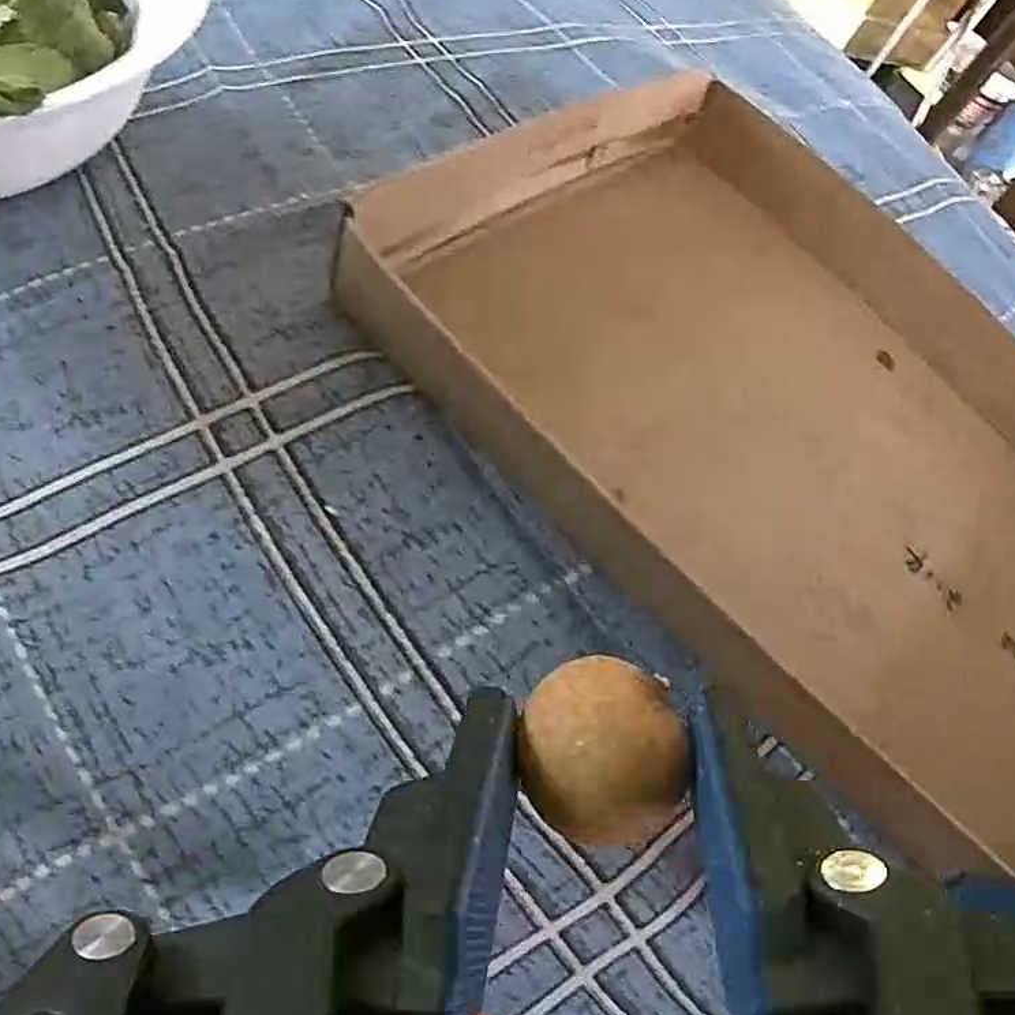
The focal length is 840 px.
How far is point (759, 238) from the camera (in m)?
0.34
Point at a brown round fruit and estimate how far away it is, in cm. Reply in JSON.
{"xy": [605, 745], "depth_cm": 11.0}
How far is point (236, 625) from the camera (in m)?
0.19
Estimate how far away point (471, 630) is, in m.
0.21
